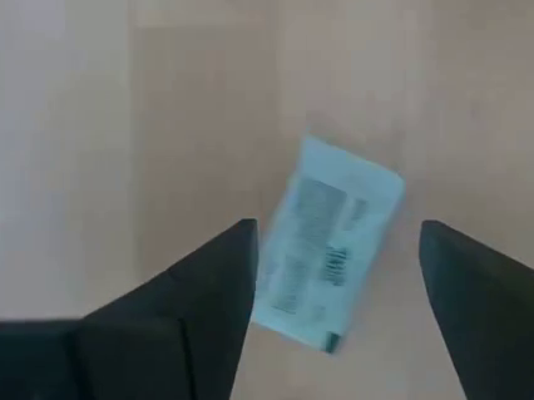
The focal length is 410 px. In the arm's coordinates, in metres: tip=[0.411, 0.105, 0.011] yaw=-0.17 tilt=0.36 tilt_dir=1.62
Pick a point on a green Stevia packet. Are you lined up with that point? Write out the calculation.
Green Stevia packet: pixel (325, 255)
Going straight down, the gripper lands at: (342, 236)
Error right in the picture ≈ -0.005 m
Error up in the picture ≈ -0.006 m
Picture right, in the arm's axes = (cos(yaw), sin(yaw)) = (cos(-0.17), sin(-0.17)) = (0.986, -0.169)
Picture up, in the arm's axes = (-sin(yaw), cos(yaw)) = (0.169, 0.986)
Move = error right * picture right + error up * picture up = -0.005 * (0.986, -0.169) + (-0.006) * (0.169, 0.986) = (-0.006, -0.005) m
New position = tip + move = (0.411, 0.105) + (-0.006, -0.005) = (0.405, 0.100) m
Distance to move = sqrt((-0.006)^2 + (-0.005)^2) = 0.008 m
Lined up (within 0.02 m)? 0.008 < 0.02, so yes
